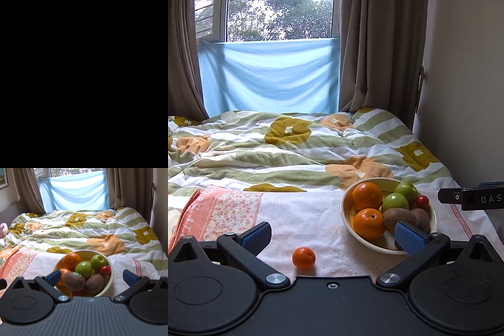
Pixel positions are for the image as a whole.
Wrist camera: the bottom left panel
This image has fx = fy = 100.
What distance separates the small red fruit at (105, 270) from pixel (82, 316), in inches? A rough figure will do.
approximately 10 in
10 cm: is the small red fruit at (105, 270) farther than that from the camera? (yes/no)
yes
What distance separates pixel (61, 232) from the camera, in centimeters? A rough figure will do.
approximately 89 cm
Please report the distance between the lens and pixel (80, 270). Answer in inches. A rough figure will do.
approximately 11 in
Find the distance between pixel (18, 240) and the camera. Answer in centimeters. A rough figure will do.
approximately 96 cm
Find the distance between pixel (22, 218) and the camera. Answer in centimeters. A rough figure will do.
approximately 120 cm
